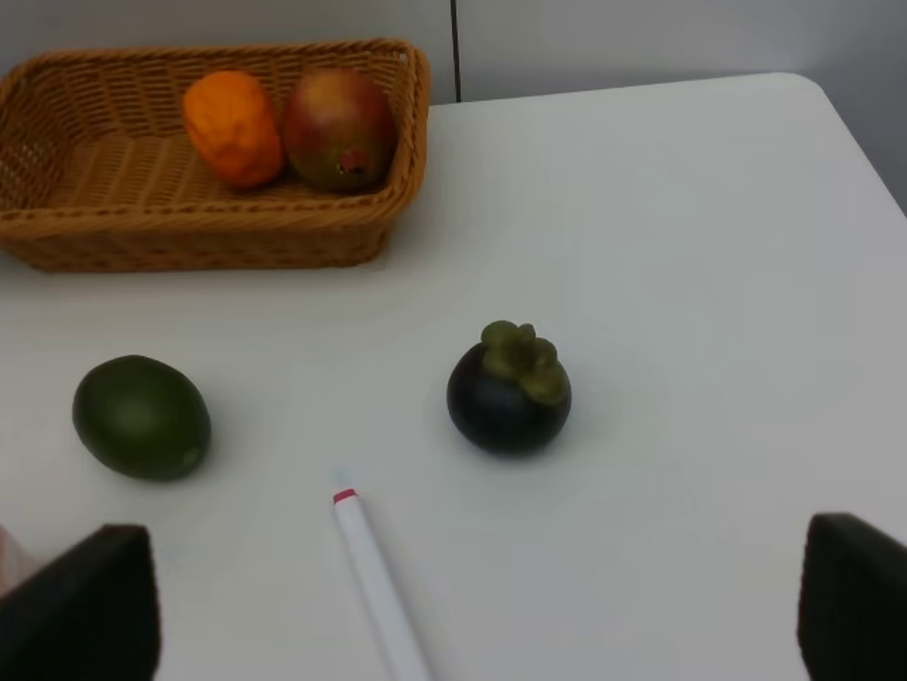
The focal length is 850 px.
Q1. Which way should I push the lime near x=143, y=414 to get it closer to the marker near x=377, y=566: left or right, from the camera's view?
A1. right

Q2. If the robot's rightward approach in the camera view was meant to end in line with the lime near x=143, y=414, which error did it make, stopped short or overshot?
A2. overshot

Q3. Ignoring the half of the frame that the tan basket near x=213, y=236 is missing from, which half remains to look at, left or right?
A3. left

